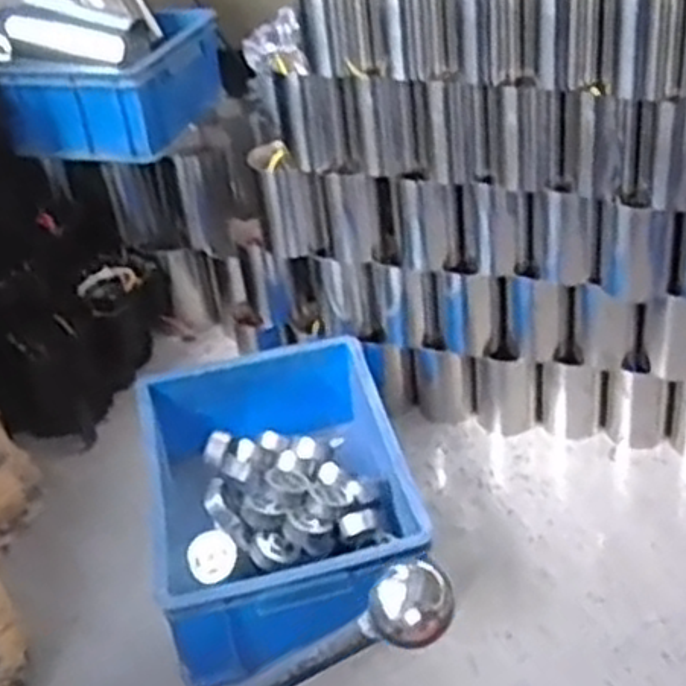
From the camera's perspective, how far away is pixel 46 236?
5.007 ft

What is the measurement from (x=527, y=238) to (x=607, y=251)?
103 mm

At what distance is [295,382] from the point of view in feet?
4.63

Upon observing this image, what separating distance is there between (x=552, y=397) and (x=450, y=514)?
22.3 cm

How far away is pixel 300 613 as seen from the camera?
1.06 m

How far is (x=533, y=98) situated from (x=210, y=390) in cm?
57.4

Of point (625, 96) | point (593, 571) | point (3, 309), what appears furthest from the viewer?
point (3, 309)

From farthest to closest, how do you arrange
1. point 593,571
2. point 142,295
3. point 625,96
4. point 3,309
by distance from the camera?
point 142,295 → point 3,309 → point 593,571 → point 625,96

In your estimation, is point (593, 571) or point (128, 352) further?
point (128, 352)

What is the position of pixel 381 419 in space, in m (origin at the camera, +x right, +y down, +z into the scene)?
(0.047, 0.092, 1.217)

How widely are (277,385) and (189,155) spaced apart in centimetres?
40.6

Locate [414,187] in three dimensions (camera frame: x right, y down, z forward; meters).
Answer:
(0.090, -0.195, 1.251)

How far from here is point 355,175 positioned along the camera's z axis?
1277 millimetres

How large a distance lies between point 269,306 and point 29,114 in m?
0.45

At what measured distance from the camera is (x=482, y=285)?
51.25 inches

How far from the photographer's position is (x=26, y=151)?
60.59 inches

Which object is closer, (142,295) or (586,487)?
(586,487)

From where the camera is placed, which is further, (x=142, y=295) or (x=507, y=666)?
(x=142, y=295)

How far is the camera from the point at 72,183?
1611 mm

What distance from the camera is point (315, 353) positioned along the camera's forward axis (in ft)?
4.62

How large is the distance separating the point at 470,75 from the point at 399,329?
1.260 ft

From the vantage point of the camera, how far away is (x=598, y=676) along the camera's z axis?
3.522 feet

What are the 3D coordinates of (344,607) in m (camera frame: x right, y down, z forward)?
(0.004, 0.278, 1.072)
